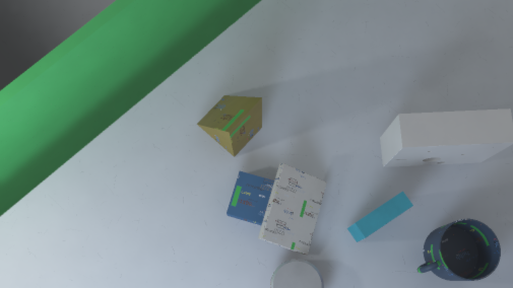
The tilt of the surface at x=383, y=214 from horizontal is 0°.
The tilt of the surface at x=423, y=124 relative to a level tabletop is 0°.
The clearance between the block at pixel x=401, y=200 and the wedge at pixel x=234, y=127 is 8.9 in.
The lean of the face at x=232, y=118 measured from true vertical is 31°.
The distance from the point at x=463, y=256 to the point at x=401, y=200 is 6.3 in.
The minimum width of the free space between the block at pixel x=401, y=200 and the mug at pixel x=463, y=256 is 2.3 in.
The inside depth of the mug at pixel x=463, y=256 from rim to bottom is 3.1 in.
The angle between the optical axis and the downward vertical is 16°.
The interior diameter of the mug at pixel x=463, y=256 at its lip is 3.5 in.
